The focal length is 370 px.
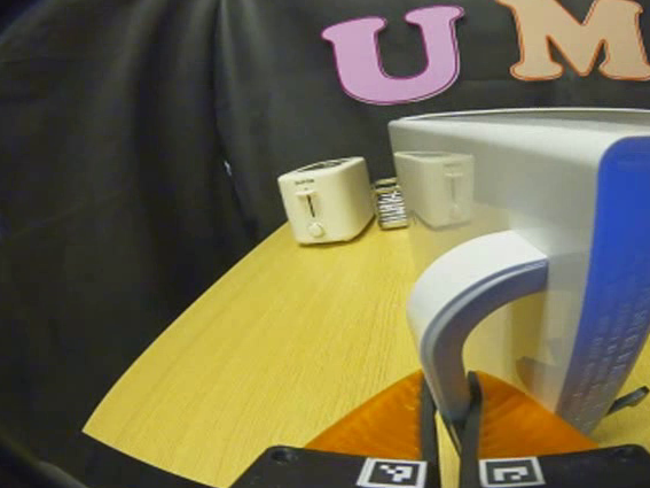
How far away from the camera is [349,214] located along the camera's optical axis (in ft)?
2.07

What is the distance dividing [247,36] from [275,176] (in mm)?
397

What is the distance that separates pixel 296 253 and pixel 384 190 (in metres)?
0.23

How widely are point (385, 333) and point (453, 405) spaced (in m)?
0.25

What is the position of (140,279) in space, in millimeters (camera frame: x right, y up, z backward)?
(-383, -75, -671)

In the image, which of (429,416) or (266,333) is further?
(266,333)

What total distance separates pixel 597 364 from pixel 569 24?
2.723 ft

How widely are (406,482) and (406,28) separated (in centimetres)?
82.3

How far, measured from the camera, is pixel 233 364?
36.3cm

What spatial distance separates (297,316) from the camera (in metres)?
0.43

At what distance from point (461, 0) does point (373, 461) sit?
0.85m

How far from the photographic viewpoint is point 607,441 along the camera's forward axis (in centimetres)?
14.8

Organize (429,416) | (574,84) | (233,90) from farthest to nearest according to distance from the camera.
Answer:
(233,90), (574,84), (429,416)

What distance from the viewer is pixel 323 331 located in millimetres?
384

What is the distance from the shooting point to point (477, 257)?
0.296 feet

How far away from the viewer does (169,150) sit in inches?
28.64

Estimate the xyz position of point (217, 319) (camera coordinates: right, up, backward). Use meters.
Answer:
(-0.149, -0.109, -0.465)

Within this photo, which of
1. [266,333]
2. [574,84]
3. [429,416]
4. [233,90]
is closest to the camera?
[429,416]

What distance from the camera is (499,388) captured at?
10.8 centimetres

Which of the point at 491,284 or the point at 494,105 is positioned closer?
the point at 491,284

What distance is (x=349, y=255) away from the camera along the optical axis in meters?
0.57

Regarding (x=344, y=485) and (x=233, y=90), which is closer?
(x=344, y=485)

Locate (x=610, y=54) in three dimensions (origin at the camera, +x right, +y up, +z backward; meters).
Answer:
(0.565, 0.490, -0.509)
